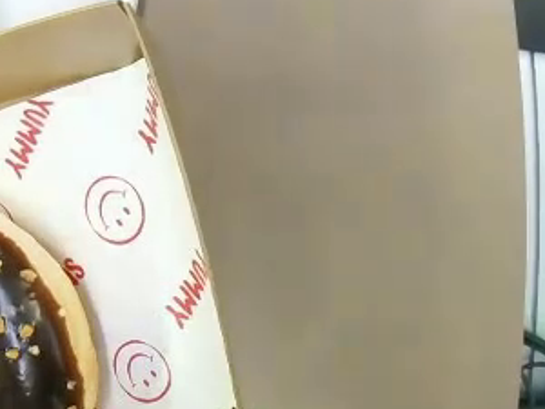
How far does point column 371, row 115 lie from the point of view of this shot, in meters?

0.423 m

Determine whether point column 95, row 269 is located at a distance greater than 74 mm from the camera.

Yes

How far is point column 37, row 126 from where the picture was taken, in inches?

6.4 in

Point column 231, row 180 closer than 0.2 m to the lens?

No

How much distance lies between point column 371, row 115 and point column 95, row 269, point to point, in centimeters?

29.1 cm

